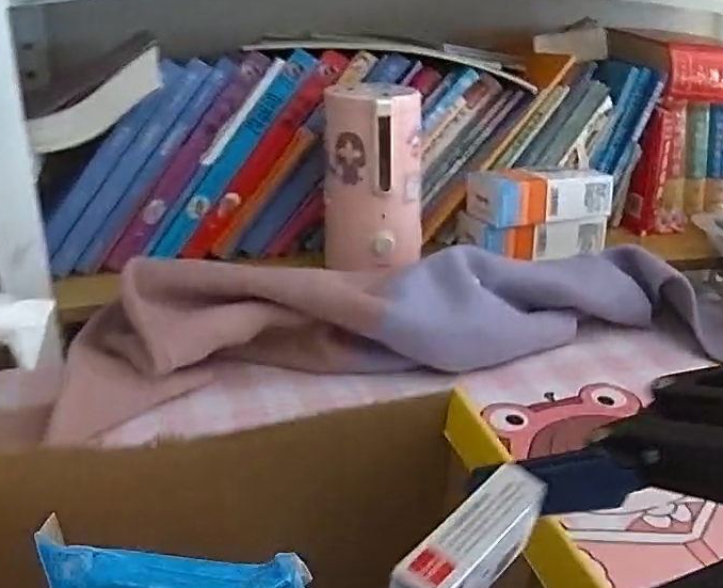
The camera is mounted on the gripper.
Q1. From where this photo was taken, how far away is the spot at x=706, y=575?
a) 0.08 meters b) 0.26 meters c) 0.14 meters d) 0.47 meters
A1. c

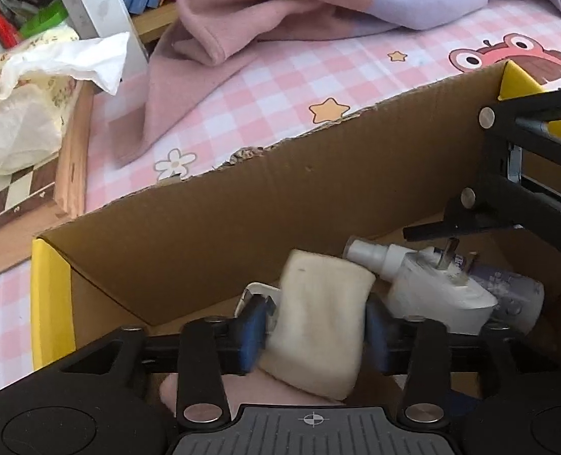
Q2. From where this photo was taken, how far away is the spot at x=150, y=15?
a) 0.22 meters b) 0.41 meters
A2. b

